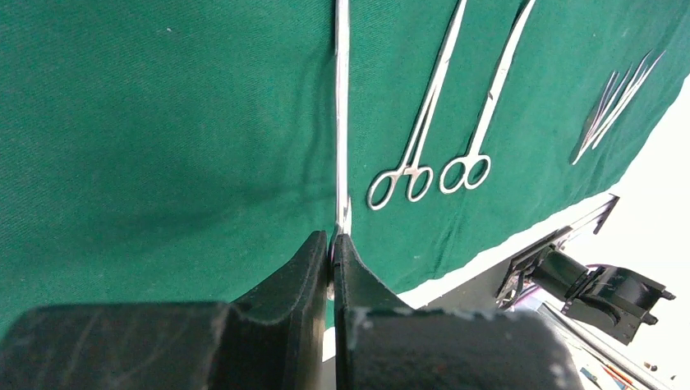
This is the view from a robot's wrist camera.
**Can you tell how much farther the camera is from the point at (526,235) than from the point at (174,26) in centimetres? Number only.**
34.7

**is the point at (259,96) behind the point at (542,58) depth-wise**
No

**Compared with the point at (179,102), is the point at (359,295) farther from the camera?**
No

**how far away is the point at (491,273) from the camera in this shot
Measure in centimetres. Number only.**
44.6

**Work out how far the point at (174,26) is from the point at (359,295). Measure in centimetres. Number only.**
9.6

